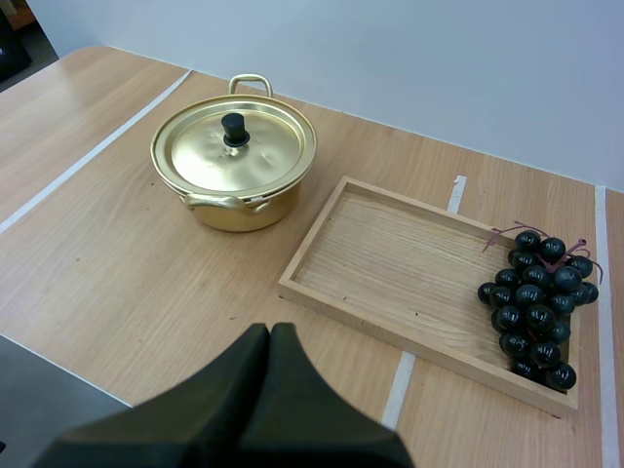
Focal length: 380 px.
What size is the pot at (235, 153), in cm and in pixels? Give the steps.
Real size ≈ 16.5 cm
Edges: (195, 104), (289, 211)
Size in pixels = √((289 − 195)² + (211 − 104)²) = 142 px
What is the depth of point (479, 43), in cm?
41.1
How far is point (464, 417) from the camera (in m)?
0.304
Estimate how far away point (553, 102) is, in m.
0.425
